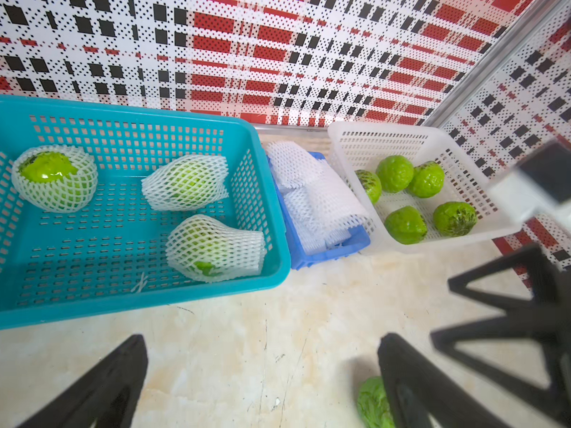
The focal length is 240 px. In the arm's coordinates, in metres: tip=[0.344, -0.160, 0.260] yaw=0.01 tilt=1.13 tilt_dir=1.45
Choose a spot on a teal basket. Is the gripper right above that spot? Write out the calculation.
Teal basket: pixel (14, 265)
Spot straight below the gripper: (209, 386)
Gap right in the image ≈ -0.247 m
Gap up in the image ≈ 0.110 m
Image right, in the arm's axes = (cos(yaw), sin(yaw)) = (cos(0.01), sin(0.01)) = (1.000, 0.010)
Image up, in the arm's axes = (-sin(yaw), cos(yaw)) = (-0.010, 1.000)
Move = gap right × image right + gap up × image up = -0.247 × (1.000, 0.010) + 0.110 × (-0.010, 1.000) = (-0.248, 0.108) m
Target = tip + move = (0.344, -0.160) + (-0.248, 0.108) = (0.096, -0.052) m
Length of the move = √((-0.248)² + 0.108²) = 0.270 m
Lined up (within 0.02 m)? 0.270 ≥ 0.02, so no
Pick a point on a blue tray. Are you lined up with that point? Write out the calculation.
Blue tray: pixel (357, 243)
Spot straight below the gripper: (209, 386)
Gap right in the image ≈ 0.219 m
Gap up in the image ≈ 0.187 m
Image right, in the arm's axes = (cos(yaw), sin(yaw)) = (cos(0.01), sin(0.01)) = (1.000, 0.010)
Image up, in the arm's axes = (-sin(yaw), cos(yaw)) = (-0.010, 1.000)
Move = gap right × image right + gap up × image up = 0.219 × (1.000, 0.010) + 0.187 × (-0.010, 1.000) = (0.217, 0.189) m
Target = tip + move = (0.344, -0.160) + (0.217, 0.189) = (0.561, 0.029) m
Length of the move = √(0.217² + 0.189²) = 0.288 m
Lined up (within 0.02 m)? 0.288 ≥ 0.02, so no
